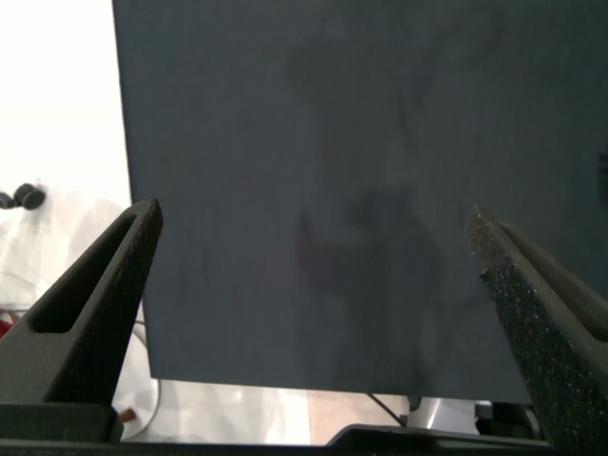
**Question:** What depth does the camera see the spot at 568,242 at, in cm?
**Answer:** Roughly 36.0 cm from the viewpoint.

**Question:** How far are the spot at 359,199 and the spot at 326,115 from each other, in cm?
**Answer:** About 8.4 cm apart.

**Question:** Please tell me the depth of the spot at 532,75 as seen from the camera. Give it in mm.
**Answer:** The camera is 349 mm from the spot at 532,75.

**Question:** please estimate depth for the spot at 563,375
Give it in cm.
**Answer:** I'd say 8.4 cm.

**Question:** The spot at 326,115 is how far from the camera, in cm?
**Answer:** I'd estimate 38.4 cm.

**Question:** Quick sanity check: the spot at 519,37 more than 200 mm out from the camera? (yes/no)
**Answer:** Yes.

